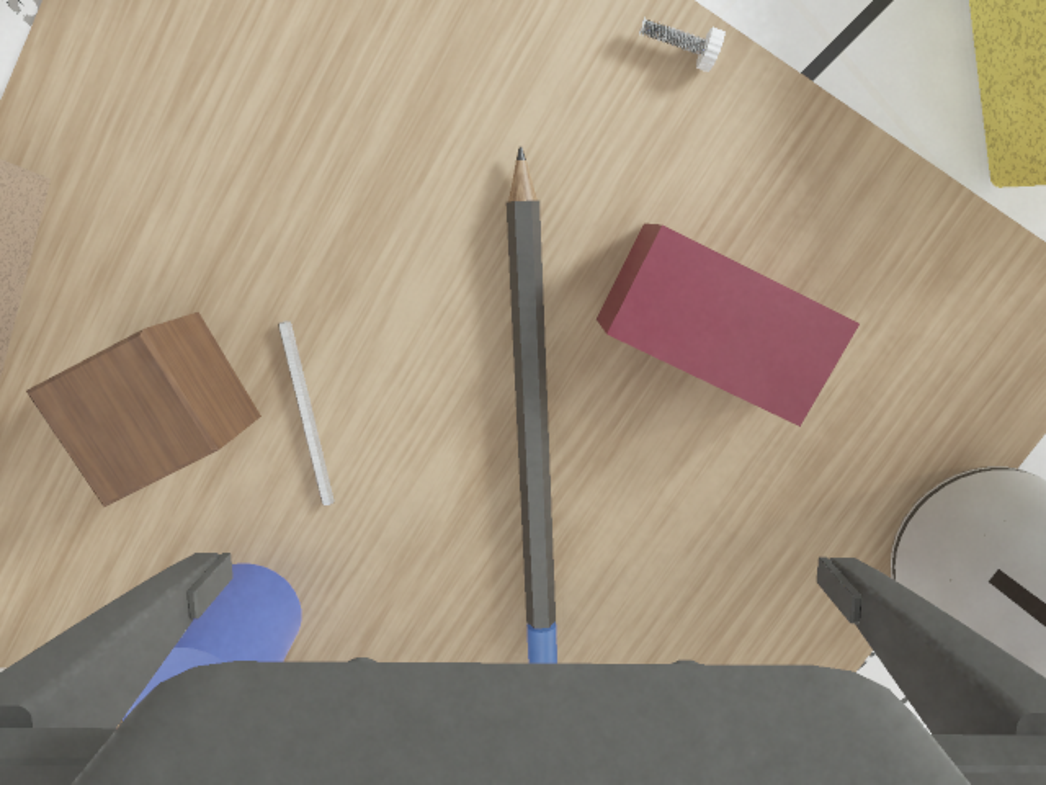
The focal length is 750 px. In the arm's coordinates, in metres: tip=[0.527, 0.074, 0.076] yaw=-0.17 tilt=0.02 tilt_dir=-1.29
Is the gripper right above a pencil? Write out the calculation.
Pencil: at (531, 412)
Where the gripper would land: (522, 454)
Error right in the picture ≈ 0.002 m
Error up in the picture ≈ 0.012 m
Picture right, in the arm's axes = (cos(yaw), sin(yaw)) = (cos(-0.17), sin(-0.17)) = (0.986, -0.169)
Picture up, in the arm's axes = (-sin(yaw), cos(yaw)) = (0.169, 0.986)
Move = error right · picture right + error up · picture up = 0.002 · (0.986, -0.169) + 0.012 · (0.169, 0.986) = (0.004, 0.011) m
New position = tip + move = (0.527, 0.074) + (0.004, 0.011) = (0.531, 0.085) m
Length of the move = √(0.004² + 0.011²) = 0.012 m
Lined up (within 0.02 m)? 0.012 < 0.02, so yes
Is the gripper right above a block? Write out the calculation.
Block: at (724, 322)
Where the gripper would land: (522, 454)
Error right in the picture ≈ 0.048 m
Error up in the picture ≈ 0.039 m
Picture right, in the arm's axes = (cos(yaw), sin(yaw)) = (cos(-0.17), sin(-0.17)) = (0.986, -0.169)
Picture up, in the arm's axes = (-sin(yaw), cos(yaw)) = (0.169, 0.986)
Move = error right · picture right + error up · picture up = 0.048 · (0.986, -0.169) + 0.039 · (0.169, 0.986) = (0.054, 0.030) m
New position = tip + move = (0.527, 0.074) + (0.054, 0.030) = (0.581, 0.104) m
Length of the move = √(0.054² + 0.030²) = 0.062 m
Lined up (within 0.02 m)? 0.062 ≥ 0.02, so no
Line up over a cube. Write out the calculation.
Cube: at (146, 406)
Where the gripper would land: (522, 454)
Error right in the picture ≈ -0.088 m
Error up in the picture ≈ 0.020 m
Picture right, in the arm's axes = (cos(yaw), sin(yaw)) = (cos(-0.17), sin(-0.17)) = (0.986, -0.169)
Picture up, in the arm's axes = (-sin(yaw), cos(yaw)) = (0.169, 0.986)
Move = error right · picture right + error up · picture up = -0.088 · (0.986, -0.169) + 0.020 · (0.169, 0.986) = (-0.083, 0.035) m
New position = tip + move = (0.527, 0.074) + (-0.083, 0.035) = (0.444, 0.109) m
Length of the move = √((-0.083)² + 0.035²) = 0.090 m
Already lined up (within 0.02 m)? 0.090 ≥ 0.02, so no
